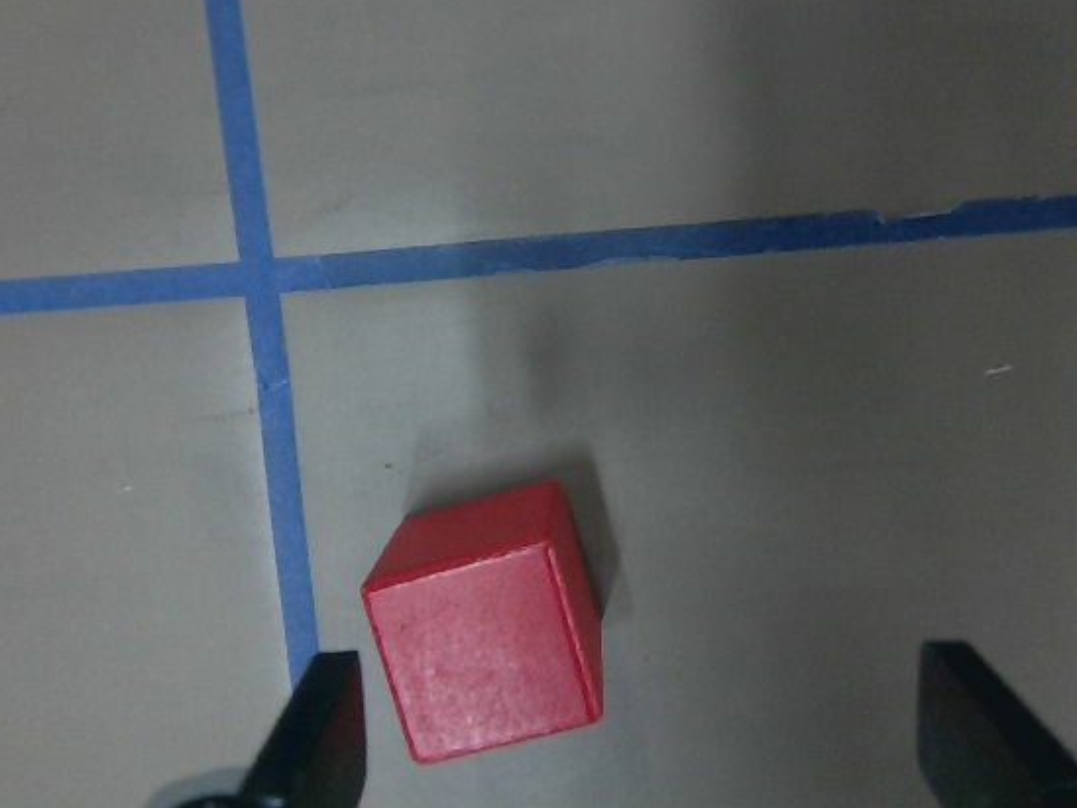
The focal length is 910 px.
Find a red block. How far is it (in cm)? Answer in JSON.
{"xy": [476, 596], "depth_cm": 22.0}
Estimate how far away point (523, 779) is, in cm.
27.8
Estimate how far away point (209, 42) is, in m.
0.251
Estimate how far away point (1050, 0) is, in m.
0.243
